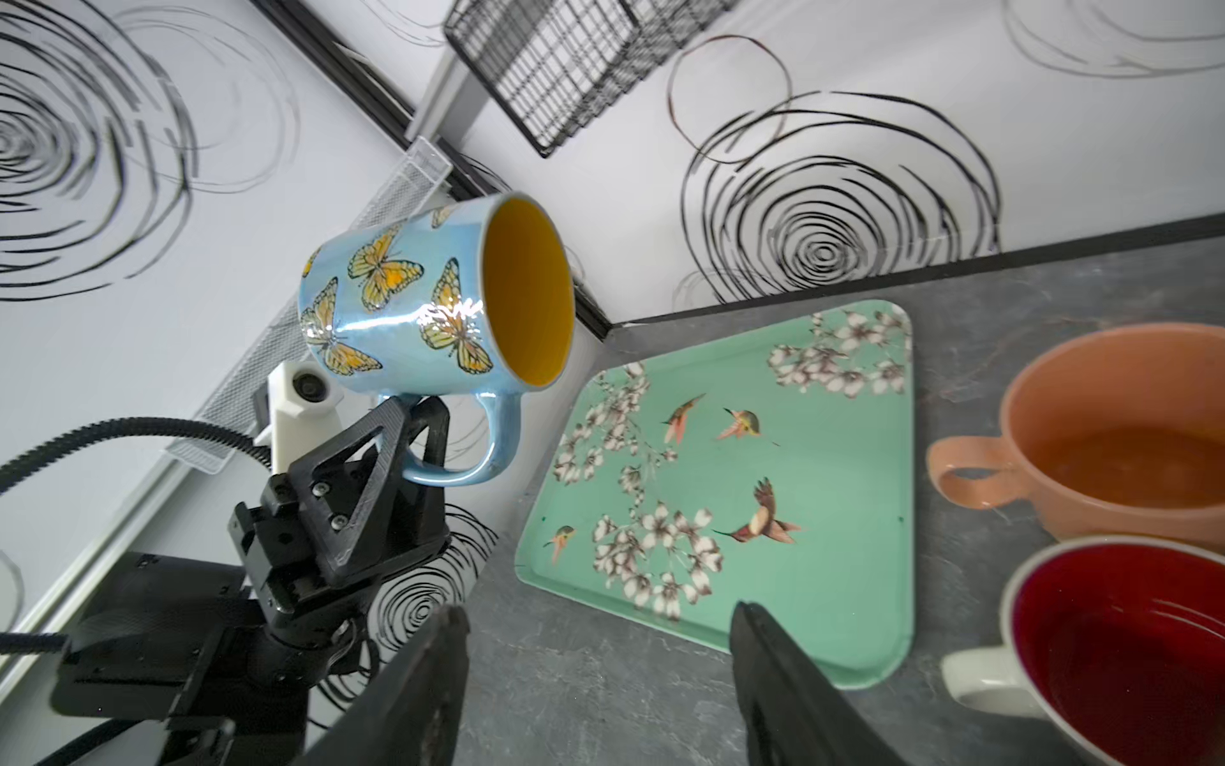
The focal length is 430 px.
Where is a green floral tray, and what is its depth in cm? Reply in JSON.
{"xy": [729, 488], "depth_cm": 41.4}
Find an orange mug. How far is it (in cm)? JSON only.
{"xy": [1107, 450], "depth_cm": 24.2}
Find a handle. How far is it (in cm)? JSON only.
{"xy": [954, 453], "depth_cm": 22.7}
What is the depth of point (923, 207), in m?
0.394
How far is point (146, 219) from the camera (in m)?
0.497
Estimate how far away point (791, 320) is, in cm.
45.8
